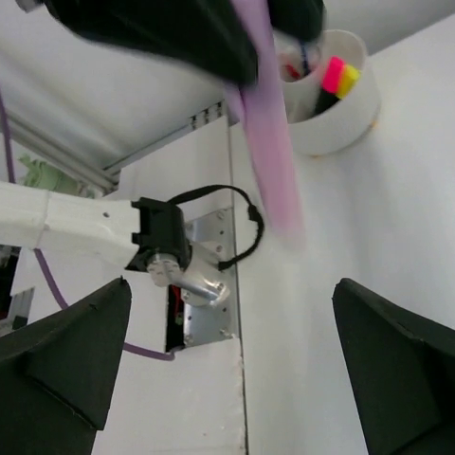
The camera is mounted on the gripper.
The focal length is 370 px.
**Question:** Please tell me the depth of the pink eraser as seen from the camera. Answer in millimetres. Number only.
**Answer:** 427

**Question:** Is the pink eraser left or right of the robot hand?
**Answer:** right

